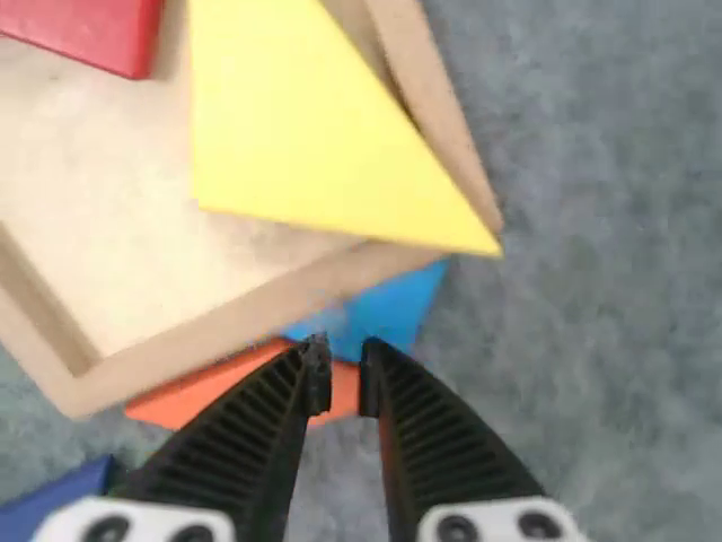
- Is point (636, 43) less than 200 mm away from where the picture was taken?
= yes
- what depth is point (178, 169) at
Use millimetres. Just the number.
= 121
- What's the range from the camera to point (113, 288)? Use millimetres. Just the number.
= 131
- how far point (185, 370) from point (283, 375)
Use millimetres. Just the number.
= 34
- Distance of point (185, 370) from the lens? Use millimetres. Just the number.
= 131
